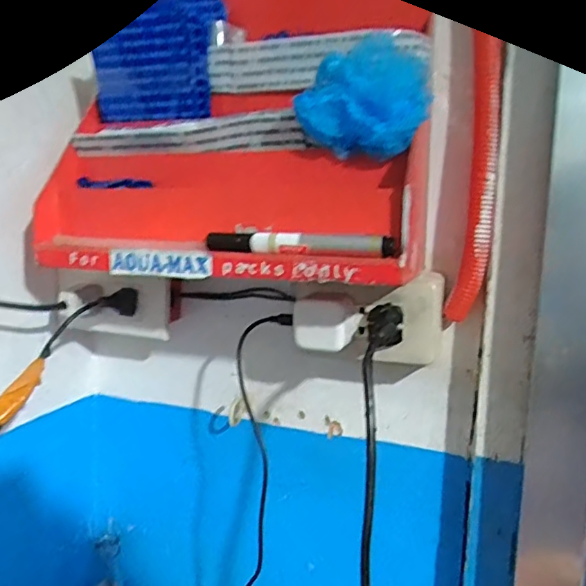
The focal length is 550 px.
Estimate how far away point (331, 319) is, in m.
0.438
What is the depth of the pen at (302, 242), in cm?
39.3
